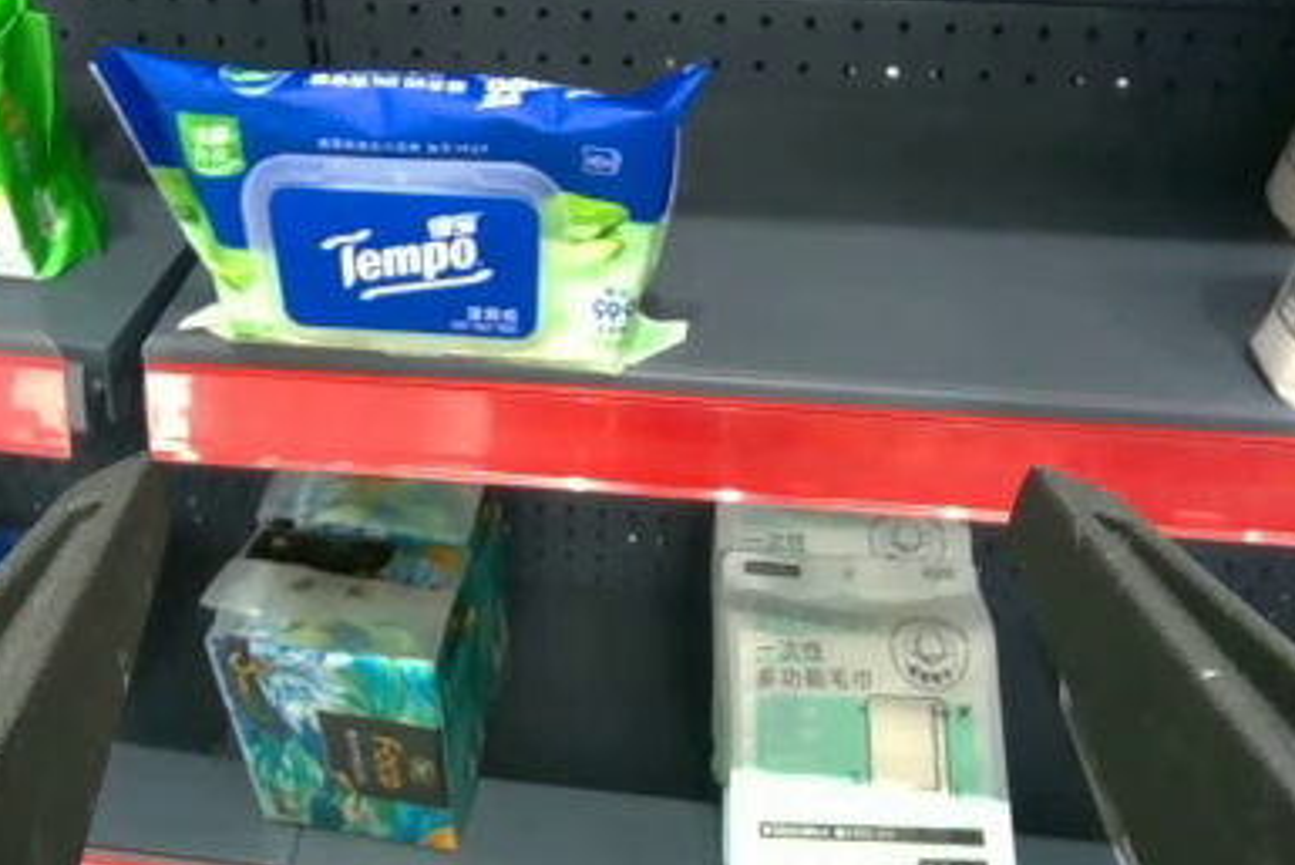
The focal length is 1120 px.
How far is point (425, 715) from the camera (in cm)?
61.1
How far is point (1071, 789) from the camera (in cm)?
75.3
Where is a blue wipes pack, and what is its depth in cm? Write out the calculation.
Pixel: (422, 213)
Edges: (164, 201), (665, 219)
Span in the image = √((665 − 164)² + (219 − 201)²) = 501 px
Physical span ≈ 17.9 cm
Distance = focal length × physical span / span in the image = 1120 × 17.9 / 501 = 40.0 cm
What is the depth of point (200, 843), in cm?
69.9
